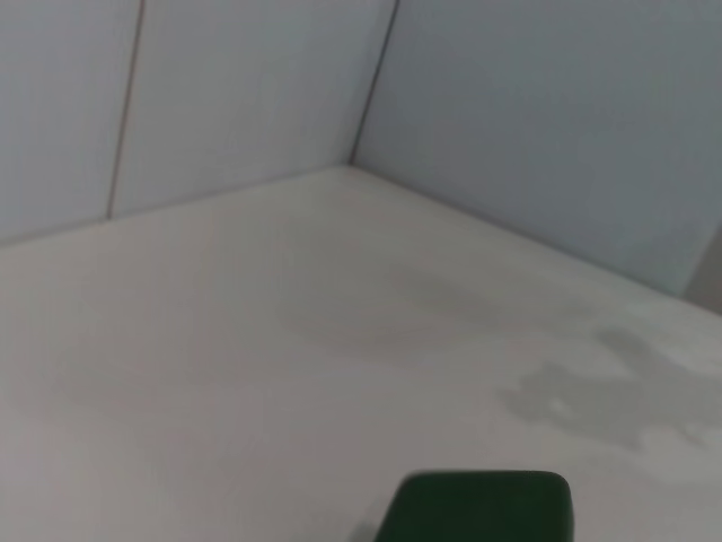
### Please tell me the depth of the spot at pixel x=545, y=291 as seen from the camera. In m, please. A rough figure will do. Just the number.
0.60

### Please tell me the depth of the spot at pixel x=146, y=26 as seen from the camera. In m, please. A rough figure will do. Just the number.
0.43

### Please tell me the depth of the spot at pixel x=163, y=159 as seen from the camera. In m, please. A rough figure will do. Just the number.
0.50

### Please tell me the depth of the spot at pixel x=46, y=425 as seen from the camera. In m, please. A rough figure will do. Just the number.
0.28

